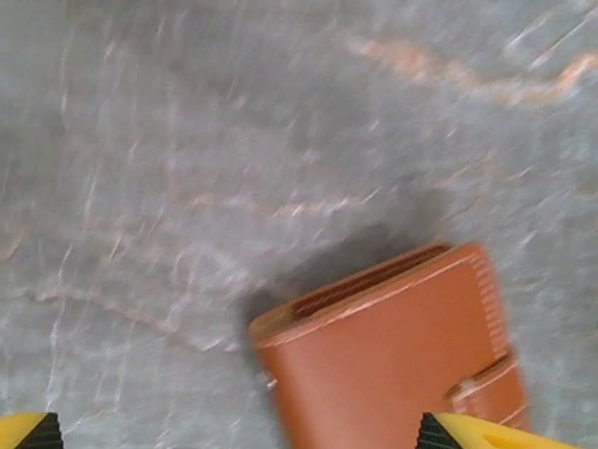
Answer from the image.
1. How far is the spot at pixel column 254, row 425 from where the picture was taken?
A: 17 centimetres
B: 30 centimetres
A
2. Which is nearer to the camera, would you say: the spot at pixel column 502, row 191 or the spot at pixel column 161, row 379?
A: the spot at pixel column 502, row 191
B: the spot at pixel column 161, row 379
B
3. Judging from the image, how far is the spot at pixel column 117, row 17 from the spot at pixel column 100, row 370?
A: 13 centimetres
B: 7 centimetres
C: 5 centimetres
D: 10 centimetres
D
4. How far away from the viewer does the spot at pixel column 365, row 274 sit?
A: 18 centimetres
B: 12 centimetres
A
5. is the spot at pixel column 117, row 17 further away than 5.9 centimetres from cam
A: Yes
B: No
A
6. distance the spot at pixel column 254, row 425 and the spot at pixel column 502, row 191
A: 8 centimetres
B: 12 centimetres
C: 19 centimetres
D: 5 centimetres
B
